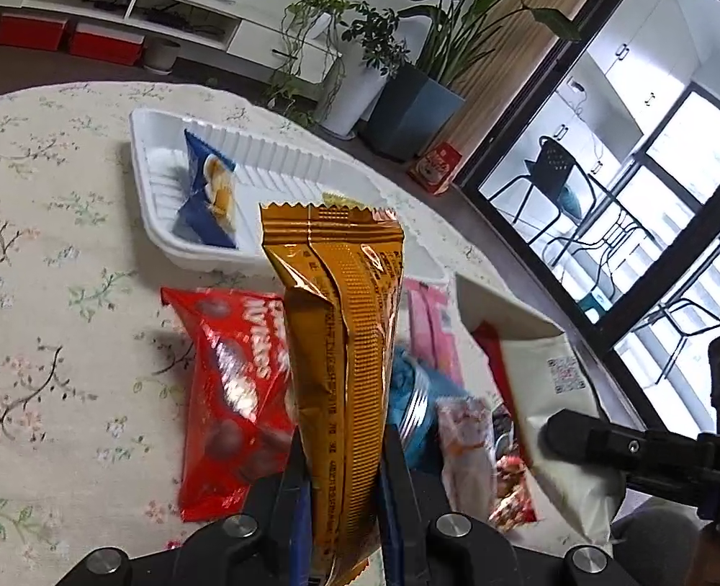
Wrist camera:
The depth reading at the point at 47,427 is 0.15 meters.
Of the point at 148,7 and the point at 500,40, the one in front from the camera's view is the point at 148,7.
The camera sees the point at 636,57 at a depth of 2.53 meters.
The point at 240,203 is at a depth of 0.36 meters.
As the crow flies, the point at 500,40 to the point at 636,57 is 1.27 meters.
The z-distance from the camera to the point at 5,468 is 0.13 meters.
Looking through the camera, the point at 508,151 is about 2.74 meters away.
